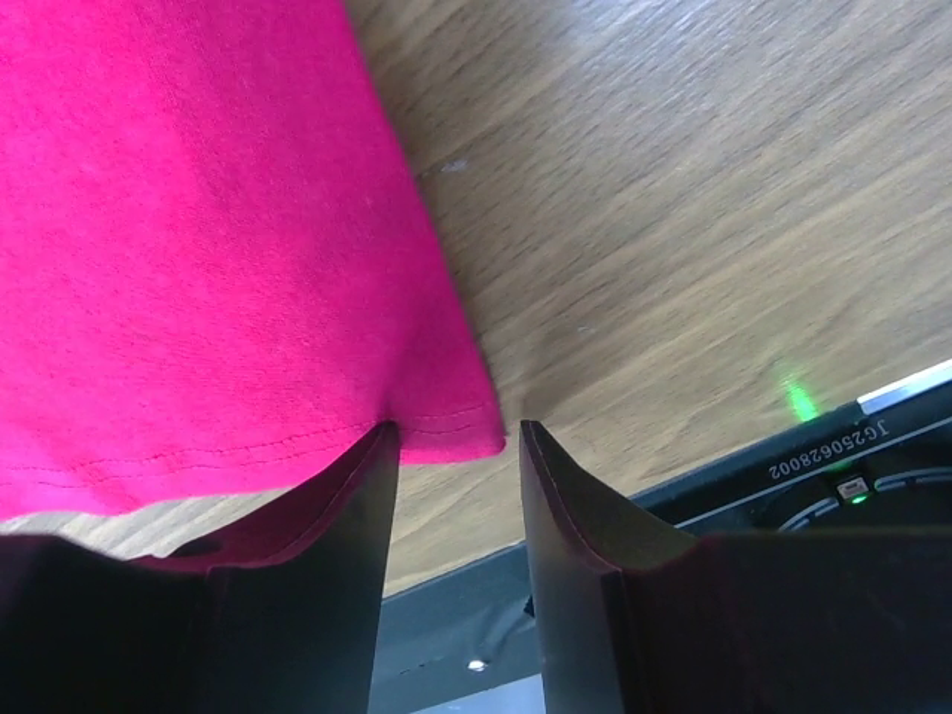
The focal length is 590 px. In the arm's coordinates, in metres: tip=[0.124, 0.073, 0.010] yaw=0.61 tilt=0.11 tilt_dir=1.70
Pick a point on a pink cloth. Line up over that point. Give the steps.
Pink cloth: pixel (226, 289)
Going straight down, the gripper lands at: (456, 431)
Gap right in the picture ≈ -0.043 m
Gap up in the picture ≈ 0.051 m
Picture right, in the arm's axes = (cos(yaw), sin(yaw)) = (cos(0.61), sin(0.61)) = (0.820, 0.573)
Picture up, in the arm's axes = (-sin(yaw), cos(yaw)) = (-0.573, 0.820)
Move = gap right × picture right + gap up × picture up = -0.043 × (0.820, 0.573) + 0.051 × (-0.573, 0.820) = (-0.064, 0.017) m
Goal = tip + move = (0.124, 0.073) + (-0.064, 0.017) = (0.060, 0.090) m
Distance to move = √((-0.064)² + 0.017²) = 0.066 m
Lined up already (within 0.02 m)? 0.066 ≥ 0.02, so no
